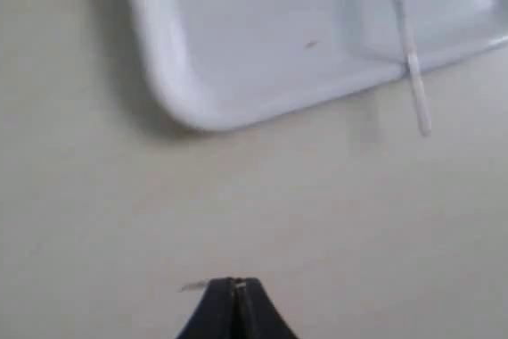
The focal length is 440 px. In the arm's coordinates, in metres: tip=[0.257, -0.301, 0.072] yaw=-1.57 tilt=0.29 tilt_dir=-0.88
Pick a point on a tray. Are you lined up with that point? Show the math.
Tray: pixel (238, 62)
Where the gripper would land: (191, 231)
Error right in the picture ~ 0.022 m
Error up in the picture ~ 0.076 m
Picture right, in the arm's axes = (cos(yaw), sin(yaw)) = (cos(-1.57), sin(-1.57)) = (0.001, -1.000)
Picture up, in the arm's axes = (-sin(yaw), cos(yaw)) = (1.000, 0.001)
Move = error right * picture right + error up * picture up = 0.022 * (0.001, -1.000) + 0.076 * (1.000, 0.001) = (0.076, -0.022) m
New position = tip + move = (0.257, -0.301) + (0.076, -0.022) = (0.333, -0.323) m
Distance to move = sqrt(0.076**2 + (-0.022)**2) = 0.079 m
Lined up (within 0.02 m)? 0.079 >= 0.02, so no
